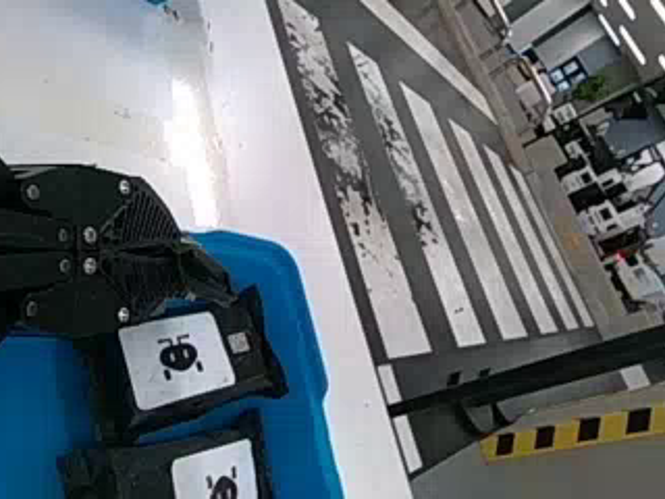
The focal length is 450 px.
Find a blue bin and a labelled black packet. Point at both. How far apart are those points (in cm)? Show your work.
Blue bin: pixel (15, 421), depth ≈ 24.5 cm
Labelled black packet: pixel (179, 364), depth ≈ 27.7 cm
Difference in the image plane ≈ 8.4 cm
Depth difference = 27.7 − 24.5 = 3.2 cm
Straight-line distance = √(difference in the image plane² + depth difference²) = √(8.4² + 3.2²) = 9.0 cm
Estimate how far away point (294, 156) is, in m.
0.583
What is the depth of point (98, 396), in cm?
26.4
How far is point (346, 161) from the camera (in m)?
2.444
